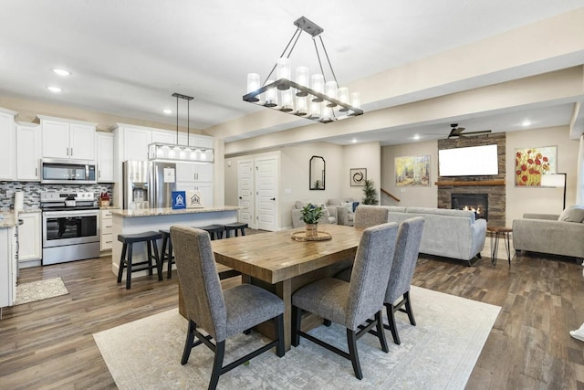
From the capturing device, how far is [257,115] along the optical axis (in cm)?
539

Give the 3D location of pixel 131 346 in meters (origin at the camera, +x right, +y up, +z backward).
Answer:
(-1.24, -1.17, -2.20)

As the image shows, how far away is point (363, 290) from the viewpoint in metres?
1.79

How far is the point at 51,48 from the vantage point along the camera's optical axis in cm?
303

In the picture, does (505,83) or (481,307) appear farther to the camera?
(505,83)

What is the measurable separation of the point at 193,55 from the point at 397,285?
309 cm

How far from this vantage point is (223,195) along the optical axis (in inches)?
257

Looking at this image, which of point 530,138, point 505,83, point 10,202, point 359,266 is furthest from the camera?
point 530,138

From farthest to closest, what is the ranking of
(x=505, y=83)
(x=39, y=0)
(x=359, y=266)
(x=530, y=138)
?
(x=530, y=138), (x=505, y=83), (x=39, y=0), (x=359, y=266)

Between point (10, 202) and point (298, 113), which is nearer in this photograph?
point (298, 113)

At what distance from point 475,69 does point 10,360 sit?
4664 mm

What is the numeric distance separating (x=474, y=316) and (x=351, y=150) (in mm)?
7207

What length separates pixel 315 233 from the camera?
2.68 metres

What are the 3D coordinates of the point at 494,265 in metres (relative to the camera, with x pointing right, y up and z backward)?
(3.15, -1.09, -4.44)

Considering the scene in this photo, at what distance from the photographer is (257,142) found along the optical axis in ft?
24.1

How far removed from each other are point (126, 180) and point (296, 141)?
3.53 meters

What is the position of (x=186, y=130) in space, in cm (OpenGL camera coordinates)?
(-240, 148, -650)

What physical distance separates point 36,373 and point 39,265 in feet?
11.1

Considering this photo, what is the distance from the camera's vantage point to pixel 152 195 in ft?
17.5

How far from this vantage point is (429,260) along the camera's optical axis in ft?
15.6

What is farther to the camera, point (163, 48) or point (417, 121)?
point (417, 121)

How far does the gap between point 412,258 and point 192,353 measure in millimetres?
1879

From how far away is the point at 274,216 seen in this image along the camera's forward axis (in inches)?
309
